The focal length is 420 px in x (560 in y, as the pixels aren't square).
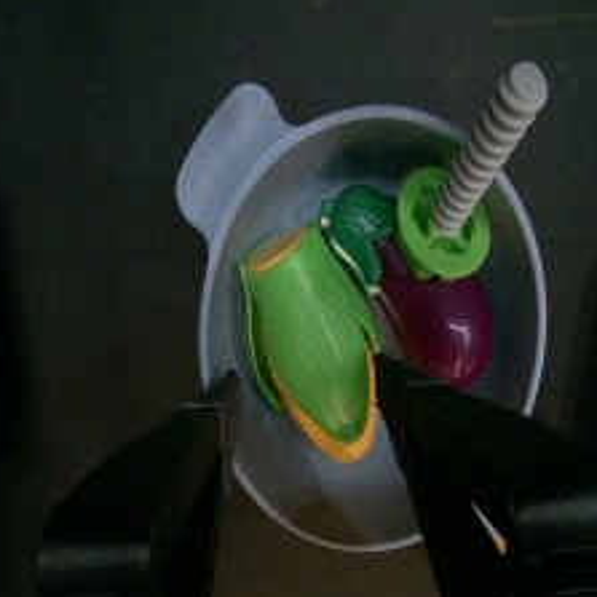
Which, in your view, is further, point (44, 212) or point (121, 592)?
point (44, 212)

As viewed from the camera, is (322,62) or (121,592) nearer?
(121,592)

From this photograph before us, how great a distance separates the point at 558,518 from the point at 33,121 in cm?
20.3

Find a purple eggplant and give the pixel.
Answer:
(443,325)

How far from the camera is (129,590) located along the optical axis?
0.068 m

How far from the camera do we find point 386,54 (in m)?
0.166

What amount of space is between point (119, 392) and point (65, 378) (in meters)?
0.025

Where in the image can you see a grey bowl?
(247, 175)

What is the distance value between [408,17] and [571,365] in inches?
5.27

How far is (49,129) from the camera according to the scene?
0.572 ft

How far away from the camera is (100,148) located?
0.175 metres

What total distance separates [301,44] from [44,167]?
11.3cm

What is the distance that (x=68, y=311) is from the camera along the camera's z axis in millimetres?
187

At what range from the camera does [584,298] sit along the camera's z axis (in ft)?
0.594

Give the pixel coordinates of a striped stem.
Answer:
(491,153)

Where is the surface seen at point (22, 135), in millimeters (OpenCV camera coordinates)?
(-114, -51, 175)

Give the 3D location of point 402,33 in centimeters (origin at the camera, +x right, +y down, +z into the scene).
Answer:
(4.1, -7.8, 16.5)

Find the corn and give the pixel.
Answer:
[314, 352]

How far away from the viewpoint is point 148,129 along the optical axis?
0.173 m

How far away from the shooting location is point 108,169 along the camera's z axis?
0.176 meters
